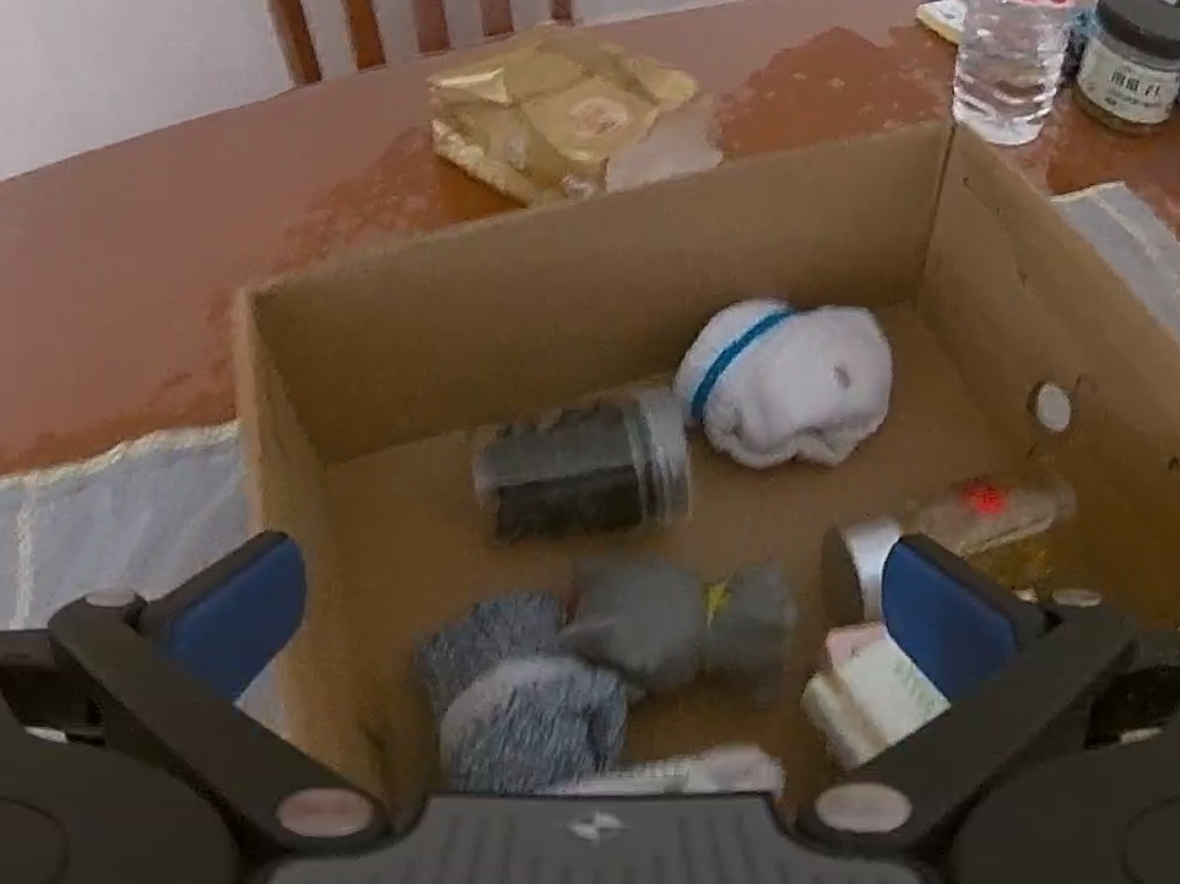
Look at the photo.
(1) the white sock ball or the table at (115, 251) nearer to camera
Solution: the white sock ball
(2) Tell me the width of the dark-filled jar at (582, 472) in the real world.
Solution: 0.047 meters
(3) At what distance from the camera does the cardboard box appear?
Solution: 0.274 meters
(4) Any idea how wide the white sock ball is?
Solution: 0.086 meters
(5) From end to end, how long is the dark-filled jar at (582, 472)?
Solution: 0.076 meters
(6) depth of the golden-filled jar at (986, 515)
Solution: 0.293 meters
